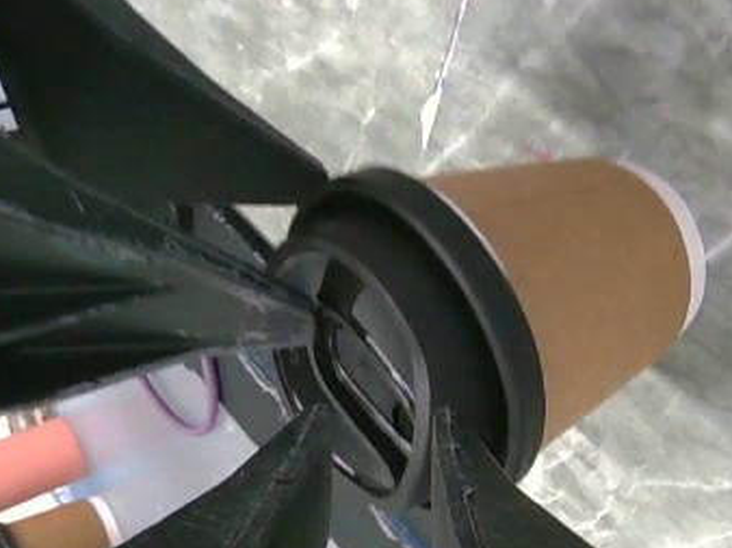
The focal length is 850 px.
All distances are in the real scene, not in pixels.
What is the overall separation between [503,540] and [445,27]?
236mm

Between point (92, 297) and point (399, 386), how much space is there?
6.9 cm

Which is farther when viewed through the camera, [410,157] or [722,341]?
[410,157]

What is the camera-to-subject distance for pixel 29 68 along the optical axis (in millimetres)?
209

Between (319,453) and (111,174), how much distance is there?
0.418ft

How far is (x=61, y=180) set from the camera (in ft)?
0.550

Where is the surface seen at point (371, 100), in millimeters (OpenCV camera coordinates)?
(2, -67, 335)

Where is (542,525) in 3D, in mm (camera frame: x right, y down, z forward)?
(19, 27, 89)

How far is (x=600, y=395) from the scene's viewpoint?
0.660 ft

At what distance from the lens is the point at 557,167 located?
22.6 centimetres

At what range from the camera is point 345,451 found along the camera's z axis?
21.0cm

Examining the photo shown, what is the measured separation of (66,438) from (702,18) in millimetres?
715

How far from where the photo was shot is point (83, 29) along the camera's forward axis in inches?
7.90

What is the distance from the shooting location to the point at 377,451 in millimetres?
195

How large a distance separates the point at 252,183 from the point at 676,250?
115 millimetres

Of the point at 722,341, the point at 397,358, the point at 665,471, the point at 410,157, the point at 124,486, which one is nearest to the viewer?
the point at 397,358

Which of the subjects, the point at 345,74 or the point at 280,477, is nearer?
the point at 280,477

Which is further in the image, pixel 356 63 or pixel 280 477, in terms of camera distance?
pixel 356 63

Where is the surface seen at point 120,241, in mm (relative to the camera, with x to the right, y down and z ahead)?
(-49, -6, 172)

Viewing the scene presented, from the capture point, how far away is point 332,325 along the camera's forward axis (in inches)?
7.85

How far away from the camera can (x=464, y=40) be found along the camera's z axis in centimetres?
28.8

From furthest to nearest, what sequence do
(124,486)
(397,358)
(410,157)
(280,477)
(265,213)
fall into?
(124,486) > (265,213) > (410,157) > (397,358) > (280,477)

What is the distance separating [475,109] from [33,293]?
16.4cm
